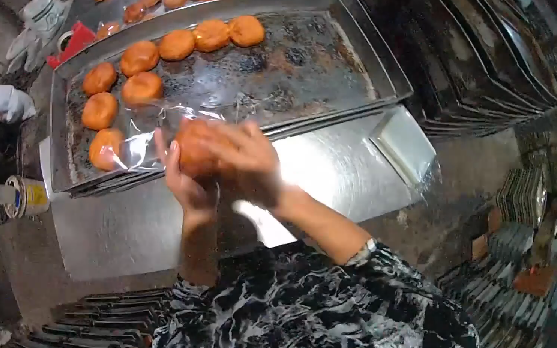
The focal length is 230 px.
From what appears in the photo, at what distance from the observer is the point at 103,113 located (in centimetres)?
36.8

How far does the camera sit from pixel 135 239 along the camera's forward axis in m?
0.524

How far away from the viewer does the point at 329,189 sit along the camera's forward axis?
59.7 centimetres

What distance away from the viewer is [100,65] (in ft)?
1.253

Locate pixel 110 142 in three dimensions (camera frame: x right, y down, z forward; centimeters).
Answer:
(-33.6, -7.3, 37.5)

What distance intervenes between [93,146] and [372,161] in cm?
68.9

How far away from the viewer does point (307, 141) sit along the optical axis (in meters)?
0.600

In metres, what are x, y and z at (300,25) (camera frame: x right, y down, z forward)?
(0.072, -0.412, 0.543)

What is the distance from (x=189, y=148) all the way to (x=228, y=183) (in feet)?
0.226

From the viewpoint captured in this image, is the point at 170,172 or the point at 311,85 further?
the point at 311,85

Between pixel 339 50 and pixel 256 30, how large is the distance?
230 mm

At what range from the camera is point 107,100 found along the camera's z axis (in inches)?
14.59

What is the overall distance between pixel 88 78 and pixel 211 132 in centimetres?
40.6

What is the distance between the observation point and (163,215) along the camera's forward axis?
0.546m

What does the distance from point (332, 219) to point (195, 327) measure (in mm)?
261

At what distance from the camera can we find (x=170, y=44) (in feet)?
1.451

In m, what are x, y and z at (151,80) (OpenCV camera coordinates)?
(-0.264, -0.208, 0.412)

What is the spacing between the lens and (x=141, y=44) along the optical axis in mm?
409

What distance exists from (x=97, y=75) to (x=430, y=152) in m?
0.912
